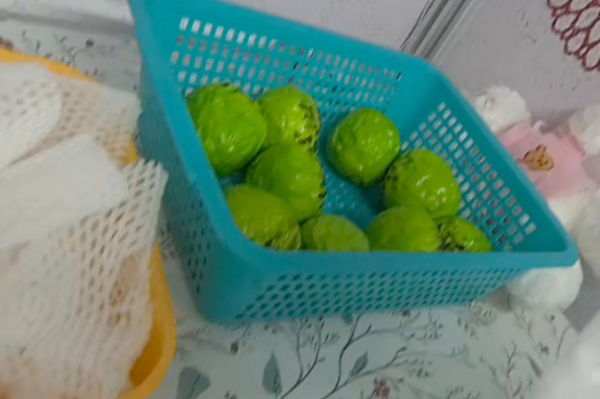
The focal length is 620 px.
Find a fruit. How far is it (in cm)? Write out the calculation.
Position in the image: (227, 115)
Endpoints: (213, 85), (246, 162)
Size in the image = sqrt((246 - 213)**2 + (162 - 85)**2) = 84 px
Actual size ~ 6.2 cm
Distance from the camera = focal length * actual size / size in the image = 620 * 6.2 / 84 = 45.8 cm
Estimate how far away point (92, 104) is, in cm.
37.8
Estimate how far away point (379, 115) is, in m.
0.598
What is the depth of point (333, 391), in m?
0.429
